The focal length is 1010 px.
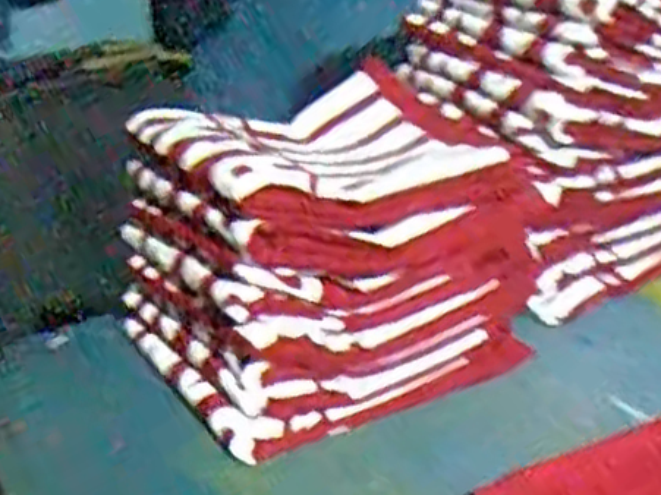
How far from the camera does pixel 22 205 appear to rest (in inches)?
32.95

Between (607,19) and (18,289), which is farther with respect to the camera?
(18,289)

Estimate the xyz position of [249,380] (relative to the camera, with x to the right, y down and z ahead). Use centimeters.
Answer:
(-5.6, 9.1, 69.4)

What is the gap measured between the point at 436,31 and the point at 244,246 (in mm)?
320

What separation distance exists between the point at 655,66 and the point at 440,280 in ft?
0.797

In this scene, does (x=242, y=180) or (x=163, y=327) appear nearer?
(x=242, y=180)

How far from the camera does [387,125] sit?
85.9cm

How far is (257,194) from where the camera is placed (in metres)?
0.638

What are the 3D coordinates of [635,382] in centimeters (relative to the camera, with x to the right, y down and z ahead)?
(25.0, 11.1, 84.6)

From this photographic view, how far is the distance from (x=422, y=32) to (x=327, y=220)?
0.911 feet

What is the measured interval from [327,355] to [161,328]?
0.150 meters

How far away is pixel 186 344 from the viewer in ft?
2.493

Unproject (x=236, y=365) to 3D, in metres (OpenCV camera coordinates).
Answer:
(-0.064, 0.080, 0.687)

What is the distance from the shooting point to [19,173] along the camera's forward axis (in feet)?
2.624

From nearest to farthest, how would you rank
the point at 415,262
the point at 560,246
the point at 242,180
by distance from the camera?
the point at 242,180 < the point at 415,262 < the point at 560,246

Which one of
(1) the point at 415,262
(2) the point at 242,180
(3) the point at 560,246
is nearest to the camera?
(2) the point at 242,180

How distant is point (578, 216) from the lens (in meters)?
0.820

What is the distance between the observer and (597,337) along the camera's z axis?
2.839ft

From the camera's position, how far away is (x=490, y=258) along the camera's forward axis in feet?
2.526

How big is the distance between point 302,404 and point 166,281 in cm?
14.4

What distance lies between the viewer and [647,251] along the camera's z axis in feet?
2.961

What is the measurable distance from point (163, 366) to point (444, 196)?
0.256m

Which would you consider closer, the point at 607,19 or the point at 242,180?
the point at 242,180
